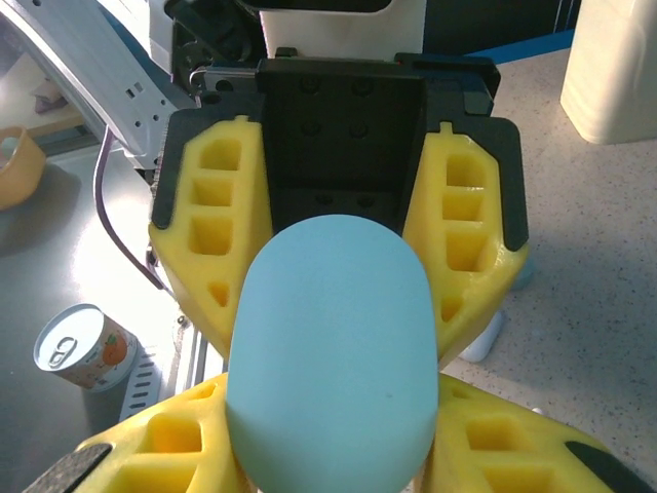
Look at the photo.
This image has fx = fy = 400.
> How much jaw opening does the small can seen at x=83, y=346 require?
3.8 inches
